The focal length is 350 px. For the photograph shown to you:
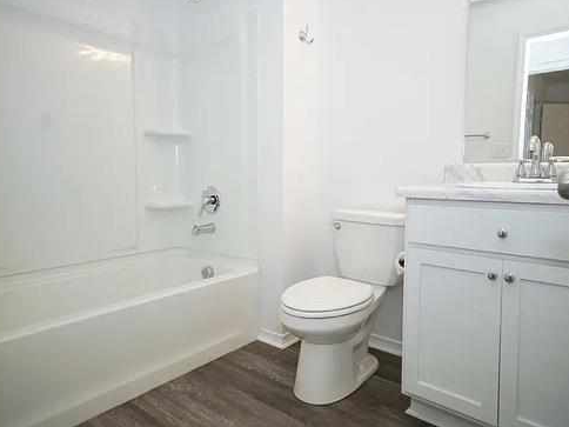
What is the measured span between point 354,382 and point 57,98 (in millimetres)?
2113

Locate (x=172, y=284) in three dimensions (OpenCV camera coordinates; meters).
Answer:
(-0.75, 0.47, 2.40)

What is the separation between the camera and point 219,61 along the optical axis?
2189 millimetres

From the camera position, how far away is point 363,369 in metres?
1.70

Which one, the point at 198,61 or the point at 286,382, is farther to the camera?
the point at 198,61

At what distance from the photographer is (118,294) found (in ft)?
7.17

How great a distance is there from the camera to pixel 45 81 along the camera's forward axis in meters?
1.88

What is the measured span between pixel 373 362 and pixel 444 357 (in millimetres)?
622

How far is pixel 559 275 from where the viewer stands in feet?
3.18

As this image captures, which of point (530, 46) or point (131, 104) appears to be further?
point (131, 104)

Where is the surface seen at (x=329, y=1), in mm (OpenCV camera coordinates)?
(275, -1267, 2012)

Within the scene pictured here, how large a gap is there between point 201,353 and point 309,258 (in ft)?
2.60

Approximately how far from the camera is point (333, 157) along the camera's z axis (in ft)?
6.89

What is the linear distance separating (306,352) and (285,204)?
2.60ft

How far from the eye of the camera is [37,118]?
6.15ft

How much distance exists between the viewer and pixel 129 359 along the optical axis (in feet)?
5.09

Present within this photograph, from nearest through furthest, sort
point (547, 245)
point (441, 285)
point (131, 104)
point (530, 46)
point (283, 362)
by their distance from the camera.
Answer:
point (547, 245) → point (441, 285) → point (530, 46) → point (283, 362) → point (131, 104)

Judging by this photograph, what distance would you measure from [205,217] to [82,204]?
2.32ft

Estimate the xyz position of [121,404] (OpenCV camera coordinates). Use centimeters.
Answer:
(-68, 80, 153)

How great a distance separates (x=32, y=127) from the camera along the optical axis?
1.86 metres

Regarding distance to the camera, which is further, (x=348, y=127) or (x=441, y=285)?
(x=348, y=127)

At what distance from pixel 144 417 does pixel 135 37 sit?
82.7 inches

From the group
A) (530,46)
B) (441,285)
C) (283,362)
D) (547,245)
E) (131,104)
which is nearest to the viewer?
(547,245)
